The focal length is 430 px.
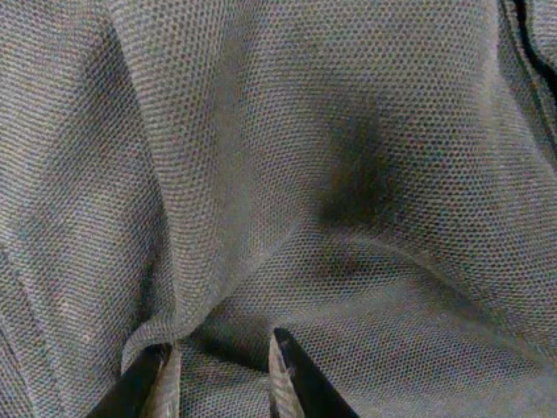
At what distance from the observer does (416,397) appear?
0.109 meters

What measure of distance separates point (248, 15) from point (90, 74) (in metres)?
0.031

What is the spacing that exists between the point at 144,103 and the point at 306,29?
31 millimetres

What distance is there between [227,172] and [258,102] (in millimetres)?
14

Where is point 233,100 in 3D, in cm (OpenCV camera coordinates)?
(-0.8, -2.0, 7.6)

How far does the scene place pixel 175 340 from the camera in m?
0.089

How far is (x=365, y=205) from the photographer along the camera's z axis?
0.297 feet

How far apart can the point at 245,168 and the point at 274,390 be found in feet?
0.146

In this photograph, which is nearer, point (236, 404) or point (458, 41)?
point (458, 41)

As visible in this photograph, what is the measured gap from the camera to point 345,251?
0.312ft

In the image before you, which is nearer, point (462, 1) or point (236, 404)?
point (462, 1)

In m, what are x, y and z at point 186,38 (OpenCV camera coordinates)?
(-0.015, -0.027, 0.066)

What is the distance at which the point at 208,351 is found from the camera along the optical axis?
96 mm

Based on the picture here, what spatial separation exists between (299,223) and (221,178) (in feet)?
0.071

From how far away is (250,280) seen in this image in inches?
3.66

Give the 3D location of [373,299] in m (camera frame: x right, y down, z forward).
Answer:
(0.021, 0.021, 0.101)

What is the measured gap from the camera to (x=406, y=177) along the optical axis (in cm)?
8.6

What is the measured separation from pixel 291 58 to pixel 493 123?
0.039 metres

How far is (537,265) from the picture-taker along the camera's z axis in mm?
91

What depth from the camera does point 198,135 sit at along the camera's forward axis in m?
0.073
